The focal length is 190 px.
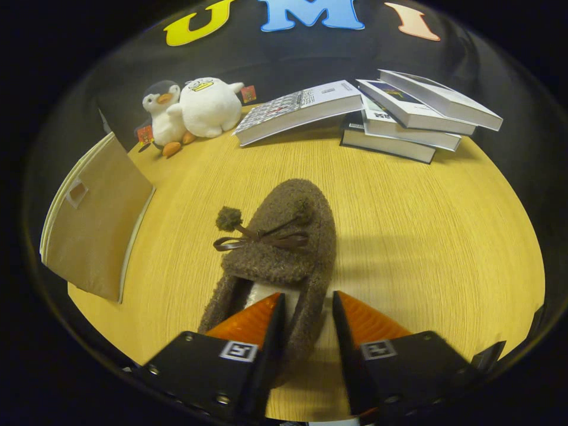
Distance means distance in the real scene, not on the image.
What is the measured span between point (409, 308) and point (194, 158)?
455 mm

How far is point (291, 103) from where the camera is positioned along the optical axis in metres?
0.311

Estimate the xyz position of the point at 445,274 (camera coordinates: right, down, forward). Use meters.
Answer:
(0.173, 0.078, 0.140)

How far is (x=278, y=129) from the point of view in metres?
0.310

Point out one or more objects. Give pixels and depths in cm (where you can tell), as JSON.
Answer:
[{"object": "shoe", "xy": [280, 248]}, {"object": "wooden table", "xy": [428, 237], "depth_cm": 17.1}, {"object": "storage box", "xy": [93, 228]}]

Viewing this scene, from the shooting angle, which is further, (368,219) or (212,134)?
(212,134)

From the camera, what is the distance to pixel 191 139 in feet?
1.349

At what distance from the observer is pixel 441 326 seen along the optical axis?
0.349ft

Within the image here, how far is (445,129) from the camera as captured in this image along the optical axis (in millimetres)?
185

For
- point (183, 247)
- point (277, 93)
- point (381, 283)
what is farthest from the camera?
point (277, 93)

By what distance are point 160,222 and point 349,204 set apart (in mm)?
287

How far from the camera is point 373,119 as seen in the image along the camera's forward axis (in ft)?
0.741

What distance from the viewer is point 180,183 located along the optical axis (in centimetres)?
31.7

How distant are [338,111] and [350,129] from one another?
44 millimetres

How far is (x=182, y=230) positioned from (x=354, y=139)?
1.017 feet

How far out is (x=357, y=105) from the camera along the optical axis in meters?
0.246

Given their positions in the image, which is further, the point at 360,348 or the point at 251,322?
the point at 251,322

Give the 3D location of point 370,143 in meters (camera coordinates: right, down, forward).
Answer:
(0.137, -0.132, 0.270)
